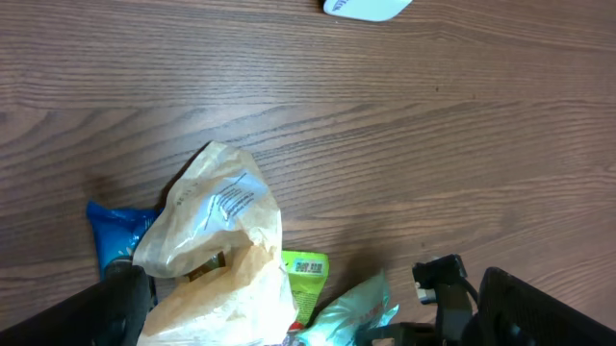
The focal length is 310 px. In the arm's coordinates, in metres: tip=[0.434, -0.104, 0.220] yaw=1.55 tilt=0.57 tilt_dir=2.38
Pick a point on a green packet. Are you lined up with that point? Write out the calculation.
Green packet: pixel (306, 264)
Going straight down, the gripper lands at: (227, 208)
Offset right in the picture ~ 0.092 m
Offset up in the picture ~ -0.075 m
Picture right, in the arm's axes = (cos(yaw), sin(yaw)) = (cos(1.55), sin(1.55)) = (0.021, 1.000)
Picture up, in the arm's axes = (-sin(yaw), cos(yaw)) = (-1.000, 0.021)
Move = offset right * picture right + offset up * picture up = 0.092 * (0.021, 1.000) + (-0.075) * (-1.000, 0.021) = (0.077, 0.090) m
Goal = tip + move = (0.434, -0.104) + (0.077, 0.090) = (0.511, -0.014) m
Distance to move = sqrt(0.077**2 + 0.090**2) = 0.118 m
Lined up (within 0.02 m)? 0.118 >= 0.02, so no
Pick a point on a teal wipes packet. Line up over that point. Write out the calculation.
Teal wipes packet: pixel (358, 311)
Going straight down, the gripper lands at: (227, 208)
Offset right in the picture ~ 0.149 m
Offset up in the picture ~ -0.131 m
Picture right, in the arm's axes = (cos(yaw), sin(yaw)) = (cos(1.55), sin(1.55)) = (0.021, 1.000)
Picture up, in the arm's axes = (-sin(yaw), cos(yaw)) = (-1.000, 0.021)
Move = offset right * picture right + offset up * picture up = 0.149 * (0.021, 1.000) + (-0.131) * (-1.000, 0.021) = (0.134, 0.146) m
Goal = tip + move = (0.434, -0.104) + (0.134, 0.146) = (0.568, 0.042) m
Distance to move = sqrt(0.134**2 + 0.146**2) = 0.198 m
Already lined up (within 0.02 m)? 0.198 >= 0.02, so no
